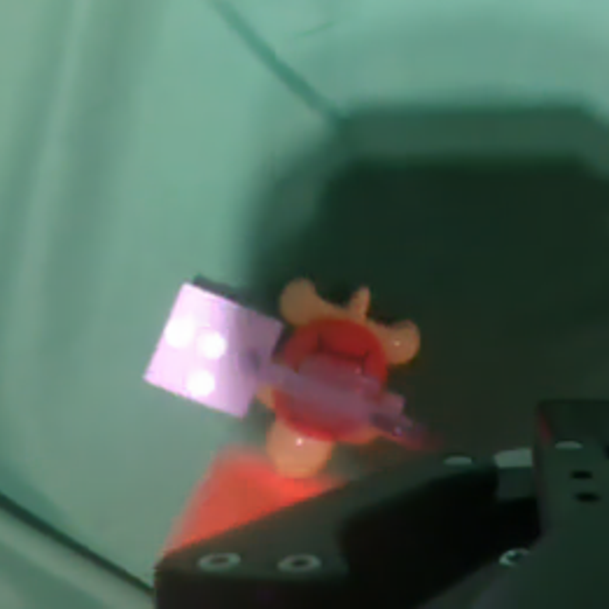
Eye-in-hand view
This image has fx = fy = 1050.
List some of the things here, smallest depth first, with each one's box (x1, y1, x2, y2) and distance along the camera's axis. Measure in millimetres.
- red and orange toy: [259, 280, 420, 478]; 416 mm
- purple plastic block: [145, 285, 285, 418]; 423 mm

